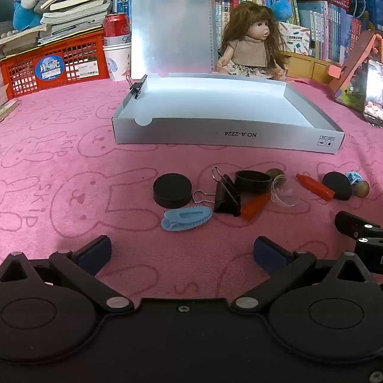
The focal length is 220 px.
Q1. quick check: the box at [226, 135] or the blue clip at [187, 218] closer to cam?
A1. The blue clip.

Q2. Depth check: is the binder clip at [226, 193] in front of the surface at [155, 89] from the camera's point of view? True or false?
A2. True.

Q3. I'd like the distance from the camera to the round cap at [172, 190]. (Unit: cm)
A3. About 18.6 centimeters.

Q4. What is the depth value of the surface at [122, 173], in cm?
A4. About 21.6 centimeters.

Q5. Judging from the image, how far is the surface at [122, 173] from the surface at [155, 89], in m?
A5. About 0.266 meters.

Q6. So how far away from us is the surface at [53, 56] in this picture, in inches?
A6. About 17.7 inches.

